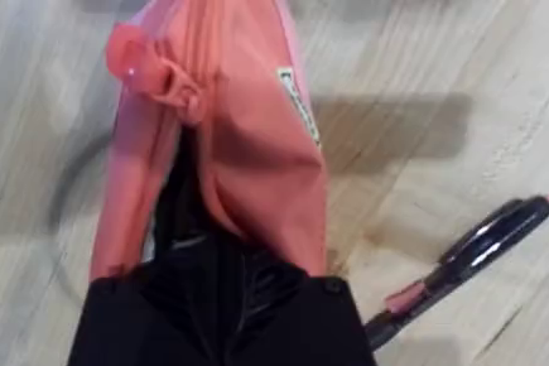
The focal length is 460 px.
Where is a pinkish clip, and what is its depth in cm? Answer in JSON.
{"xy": [134, 58], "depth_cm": 17.0}
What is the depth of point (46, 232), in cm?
25.9
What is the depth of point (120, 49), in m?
0.17
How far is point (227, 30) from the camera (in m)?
0.18
